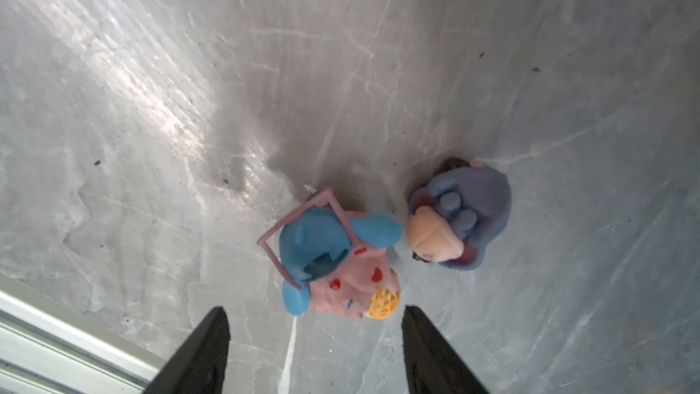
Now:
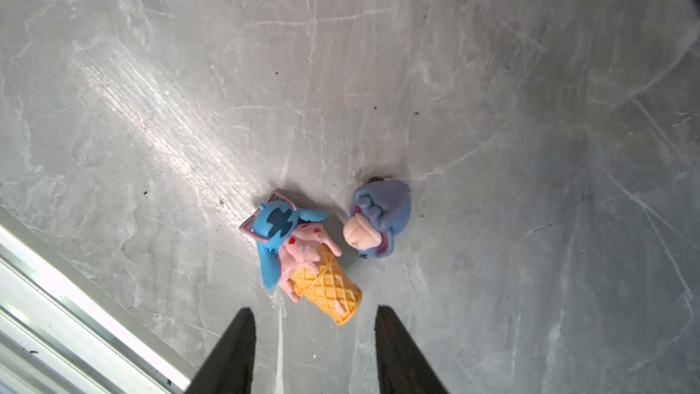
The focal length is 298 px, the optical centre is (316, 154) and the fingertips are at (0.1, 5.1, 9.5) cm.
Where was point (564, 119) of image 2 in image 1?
out of view
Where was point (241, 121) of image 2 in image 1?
[267, 56]
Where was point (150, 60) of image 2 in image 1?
out of view
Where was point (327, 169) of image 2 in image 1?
[389, 142]
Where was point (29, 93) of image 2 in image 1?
out of view
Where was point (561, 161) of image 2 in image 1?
[677, 150]
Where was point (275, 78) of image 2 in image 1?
out of view
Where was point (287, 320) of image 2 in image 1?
[304, 319]
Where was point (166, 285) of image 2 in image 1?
[139, 286]
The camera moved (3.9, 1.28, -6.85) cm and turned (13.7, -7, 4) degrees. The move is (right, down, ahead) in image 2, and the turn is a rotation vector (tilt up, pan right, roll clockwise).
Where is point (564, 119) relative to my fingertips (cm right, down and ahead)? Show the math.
Match in image 1: out of view, so can't triangulate
Estimated depth: about 18.5 cm
Right of the camera: about 15.5 cm
Down from the camera: about -2.0 cm
Offset = (right, down, depth) - fingertips = (15.5, -2.0, 18.5) - (0.1, 5.1, 9.5) = (15.4, -7.1, 9.0) cm
Would closing now pinch that exact spot? no
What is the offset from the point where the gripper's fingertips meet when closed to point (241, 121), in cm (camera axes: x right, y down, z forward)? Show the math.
Match in image 1: (267, 56)
Lens distortion: small
With the camera's turn undone = (267, 56) rotated by (-13.7, 7, -4) degrees = (301, 133)
Shift in x = 301 - 241 = 60 px
Pixels from centre = 301 - 316 = -15 px
Depth = (focal length * move right - pixels from centre * move ahead) / shift = (298 * 3.9 - (-15) * (-6.85)) / 60 = (1162.2 - 102.75) / 60 = 1059.45 / 60 = 17.7 cm
Right of the camera: about -4.4 cm
Down from the camera: about -1.8 cm
Offset = (right, down, depth) - fingertips = (-4.4, -1.8, 17.7) - (0.1, 5.1, 9.5) = (-4.5, -6.9, 8.2) cm
Would closing now pinch that exact spot? no
